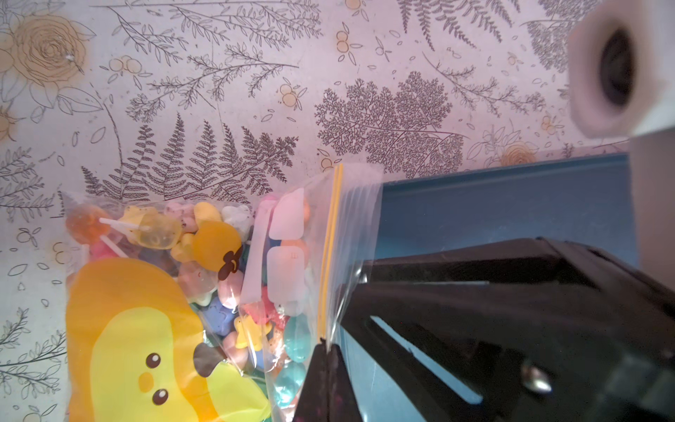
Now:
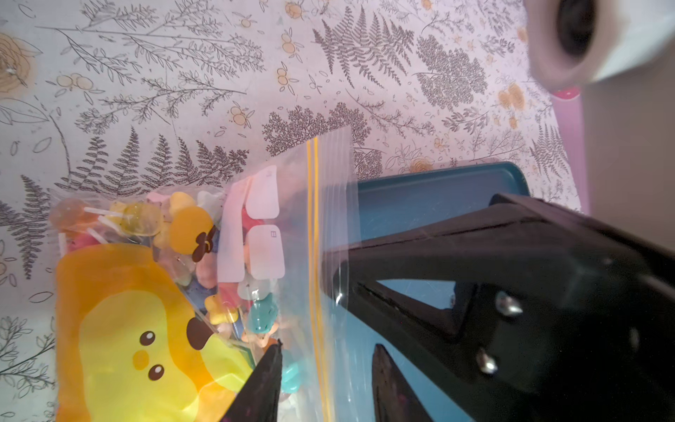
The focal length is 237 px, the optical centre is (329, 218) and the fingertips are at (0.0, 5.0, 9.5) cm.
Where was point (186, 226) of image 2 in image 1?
[209, 242]
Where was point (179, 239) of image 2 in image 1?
[201, 255]
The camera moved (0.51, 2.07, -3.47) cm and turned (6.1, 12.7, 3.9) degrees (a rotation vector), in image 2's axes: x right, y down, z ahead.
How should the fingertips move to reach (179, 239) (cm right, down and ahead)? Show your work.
In image 1: (201, 255)
Lens distortion: small
Corrected for the turn = (201, 255) rotated by (-6.1, -12.7, -3.9) degrees = (122, 303)
Parallax in y = 303 - 239 = 64 px
Pixels from centre = 303 - 218 = 85 px
Depth = (focal length * move down - pixels from centre * move ahead) / parallax = (237 * 2.07 - 85 * (-3.47)) / 64 = (490.59 - (-294.95)) / 64 = 785.54 / 64 = 12.3 cm
Right of the camera = (x - centre x) * depth / focal length = (179 - 329) * 12.3 / 237 = -7.8 cm
Down from the camera = (y - centre y) * depth / focal length = (239 - 218) * 12.3 / 237 = 1.1 cm
From the fingertips = (right, down, depth) - fingertips = (-7.8, 1.1, 12.3) - (0.0, 5.0, 9.5) = (-7.8, -3.9, 2.8) cm
Between the fingers? no
